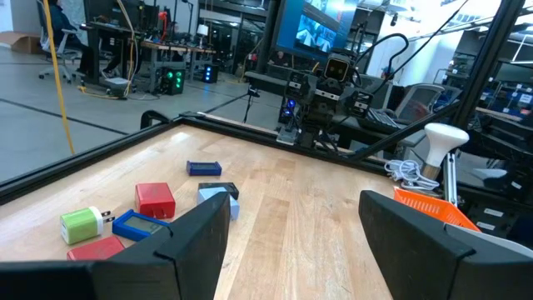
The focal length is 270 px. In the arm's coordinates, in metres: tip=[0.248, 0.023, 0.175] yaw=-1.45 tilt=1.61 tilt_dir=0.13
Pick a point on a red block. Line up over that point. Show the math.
Red block: at (154, 199)
Where the gripper would land: below the image
Error right in the image: about -0.137 m
Error up in the image: about 0.229 m
Image right, in the arm's axes = (cos(yaw), sin(yaw)) = (cos(-1.45), sin(-1.45)) = (0.121, -0.993)
Image up, in the arm's axes = (-sin(yaw), cos(yaw)) = (0.993, 0.121)
Move = error right * image right + error up * image up = -0.137 * (0.121, -0.993) + 0.229 * (0.993, 0.121) = (0.211, 0.164) m
New position = tip + move = (0.248, 0.023) + (0.211, 0.164) = (0.459, 0.187) m
Length of the move = sqrt(0.211^2 + 0.164^2) = 0.267 m
Already lined up (within 0.02 m)? 0.267 >= 0.02, so no
